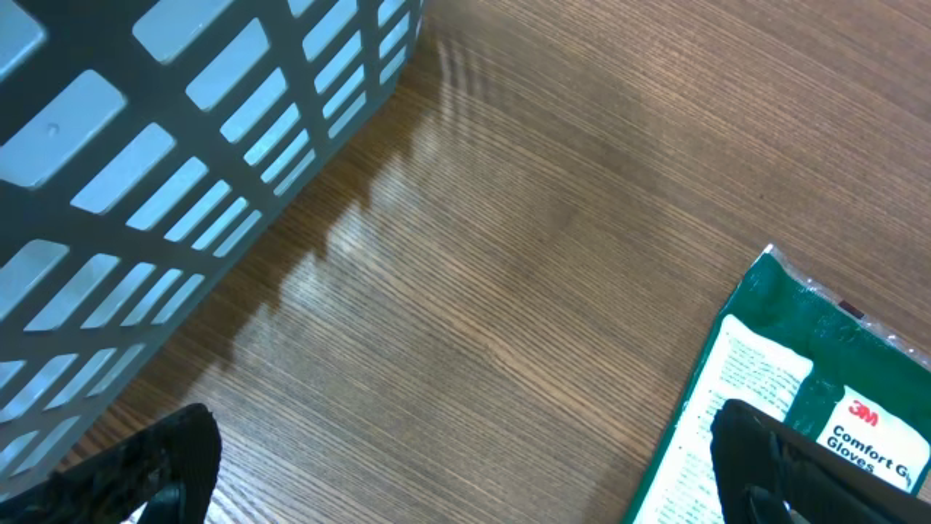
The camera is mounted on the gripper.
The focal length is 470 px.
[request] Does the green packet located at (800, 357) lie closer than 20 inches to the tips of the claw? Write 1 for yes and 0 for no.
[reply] 1
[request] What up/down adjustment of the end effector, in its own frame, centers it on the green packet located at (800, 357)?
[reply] down: 3.5 inches
